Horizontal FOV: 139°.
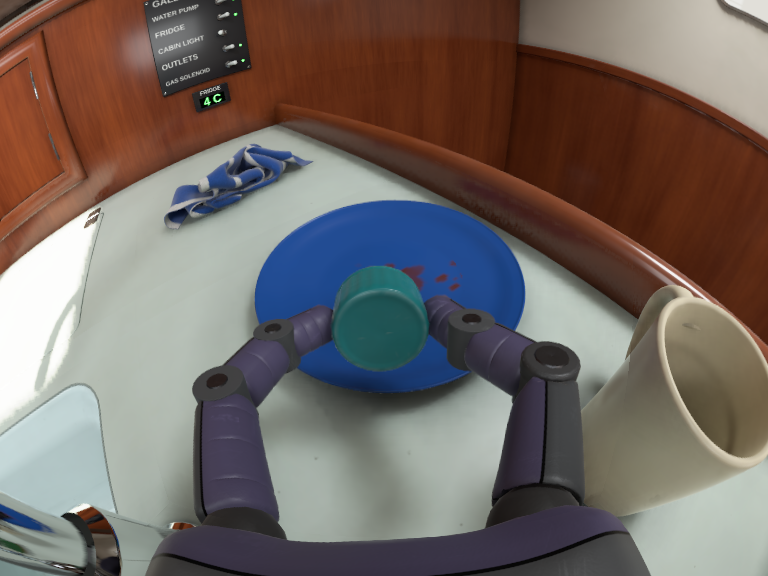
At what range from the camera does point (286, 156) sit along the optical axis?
0.405 m

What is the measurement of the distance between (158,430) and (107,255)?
1.005 feet

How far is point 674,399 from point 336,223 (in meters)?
0.276

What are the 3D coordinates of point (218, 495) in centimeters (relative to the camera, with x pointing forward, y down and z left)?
(4.9, 4.2, 3.4)

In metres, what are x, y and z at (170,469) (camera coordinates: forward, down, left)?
(0.140, 0.111, 0.130)

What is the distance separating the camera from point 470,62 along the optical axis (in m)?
0.865

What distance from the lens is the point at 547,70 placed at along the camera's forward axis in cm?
89.9

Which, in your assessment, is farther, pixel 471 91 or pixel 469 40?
pixel 471 91

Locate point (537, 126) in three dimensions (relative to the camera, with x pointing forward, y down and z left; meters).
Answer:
(1.079, -0.660, -0.628)

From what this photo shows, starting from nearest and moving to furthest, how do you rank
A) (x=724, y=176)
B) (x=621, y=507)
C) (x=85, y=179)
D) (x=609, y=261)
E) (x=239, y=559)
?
(x=239, y=559) → (x=621, y=507) → (x=609, y=261) → (x=85, y=179) → (x=724, y=176)

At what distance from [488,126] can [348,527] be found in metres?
1.313

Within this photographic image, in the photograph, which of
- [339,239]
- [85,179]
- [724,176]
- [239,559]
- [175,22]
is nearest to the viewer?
[239,559]

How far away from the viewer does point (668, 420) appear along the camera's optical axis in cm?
6.8

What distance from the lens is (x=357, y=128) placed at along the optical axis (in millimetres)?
413

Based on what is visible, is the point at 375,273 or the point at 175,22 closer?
the point at 375,273

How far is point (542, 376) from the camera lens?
78 millimetres

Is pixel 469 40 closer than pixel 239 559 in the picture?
No

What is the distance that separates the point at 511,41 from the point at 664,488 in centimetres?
137.8

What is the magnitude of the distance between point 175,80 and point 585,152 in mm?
1299

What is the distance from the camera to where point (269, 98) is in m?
0.601

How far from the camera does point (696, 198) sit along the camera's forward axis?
2.176ft

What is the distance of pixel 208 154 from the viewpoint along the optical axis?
54.8 centimetres

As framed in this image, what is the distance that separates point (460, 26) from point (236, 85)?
721 millimetres
